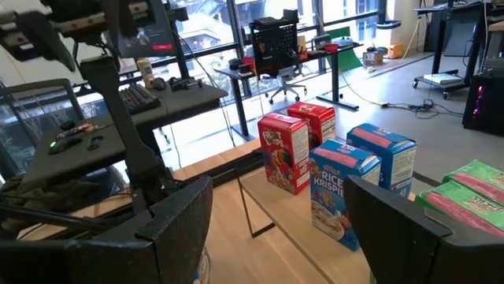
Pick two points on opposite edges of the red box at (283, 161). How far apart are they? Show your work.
Actual size ≈ 12.9 cm
Endpoints: (282, 115), (284, 189)
Size in the image = √((284 − 282)² + (189 − 115)²) = 74 px
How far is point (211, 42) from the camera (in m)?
3.56
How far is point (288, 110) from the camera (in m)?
0.46
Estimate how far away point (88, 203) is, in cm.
125.8
